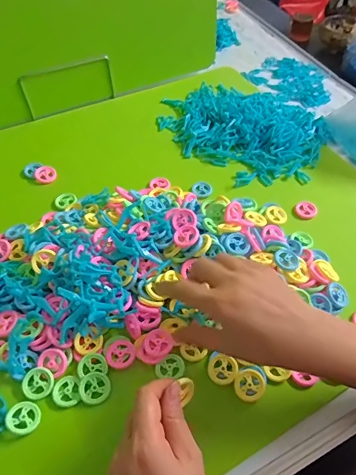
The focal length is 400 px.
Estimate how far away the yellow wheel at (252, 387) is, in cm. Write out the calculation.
Opposite edges: (249, 367), (249, 402)
Actual span ≈ 3.5 cm
Span in pixels = 402 − 367 = 35 px
Distance = focal length × actual span / span in pixels = 400 × 3.5 / 35 = 40.0 cm
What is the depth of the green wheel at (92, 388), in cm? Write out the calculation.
Opposite edges: (94, 371), (94, 405)
Actual span ≈ 3.3 cm
Span in pixels = 405 − 371 = 34 px
Distance = focal length × actual span / span in pixels = 400 × 3.3 / 34 = 38.8 cm
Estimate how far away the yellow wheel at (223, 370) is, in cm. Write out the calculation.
Opposite edges: (222, 353), (222, 385)
Actual span ≈ 3.3 cm
Span in pixels = 385 − 353 = 32 px
Distance = focal length × actual span / span in pixels = 400 × 3.3 / 32 = 41.2 cm
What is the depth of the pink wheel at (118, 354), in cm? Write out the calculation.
Opposite edges: (104, 354), (135, 354)
Actual span ≈ 3.3 cm
Span in pixels = 135 − 104 = 31 px
Distance = focal length × actual span / span in pixels = 400 × 3.3 / 31 = 42.6 cm
